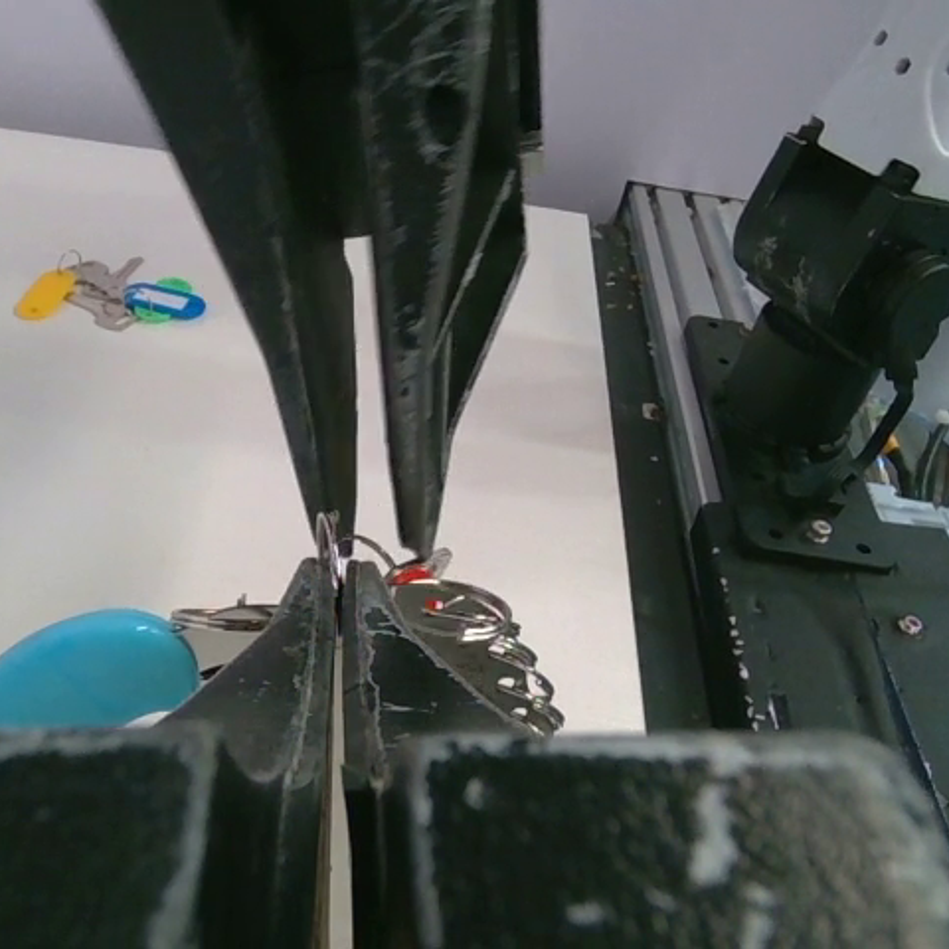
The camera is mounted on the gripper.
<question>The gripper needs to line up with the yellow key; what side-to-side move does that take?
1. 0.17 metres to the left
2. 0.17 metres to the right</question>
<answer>1</answer>
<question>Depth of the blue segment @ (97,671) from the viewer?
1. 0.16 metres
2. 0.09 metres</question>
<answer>1</answer>
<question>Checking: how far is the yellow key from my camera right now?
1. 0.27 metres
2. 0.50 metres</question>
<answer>2</answer>
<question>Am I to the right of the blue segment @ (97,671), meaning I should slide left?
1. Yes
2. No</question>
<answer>1</answer>
